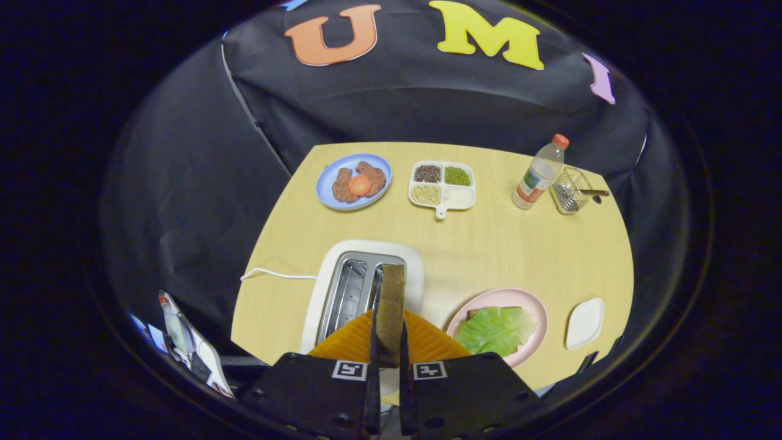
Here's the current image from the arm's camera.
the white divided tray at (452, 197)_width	16.4 cm
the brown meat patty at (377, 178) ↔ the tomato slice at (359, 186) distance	5.3 cm
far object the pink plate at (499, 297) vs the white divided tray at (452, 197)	the white divided tray
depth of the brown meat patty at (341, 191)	46.7 cm
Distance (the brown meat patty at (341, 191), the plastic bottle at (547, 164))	47.4 cm
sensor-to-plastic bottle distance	28.7 cm
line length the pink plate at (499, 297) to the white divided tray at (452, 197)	27.2 cm
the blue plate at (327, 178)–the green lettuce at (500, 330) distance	56.6 cm
